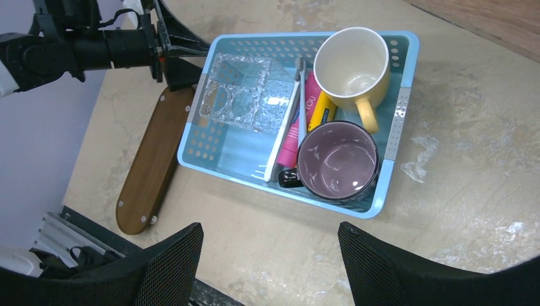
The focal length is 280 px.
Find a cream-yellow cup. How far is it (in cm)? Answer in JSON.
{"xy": [351, 67], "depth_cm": 36.6}
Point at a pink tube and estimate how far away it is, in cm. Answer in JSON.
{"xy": [289, 150], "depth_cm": 39.2}
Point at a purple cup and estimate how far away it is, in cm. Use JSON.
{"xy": [336, 171], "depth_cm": 33.8}
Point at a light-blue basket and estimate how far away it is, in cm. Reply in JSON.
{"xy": [223, 150], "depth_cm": 48.1}
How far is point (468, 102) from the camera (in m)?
0.331
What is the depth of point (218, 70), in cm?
42.5
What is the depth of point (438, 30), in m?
0.364
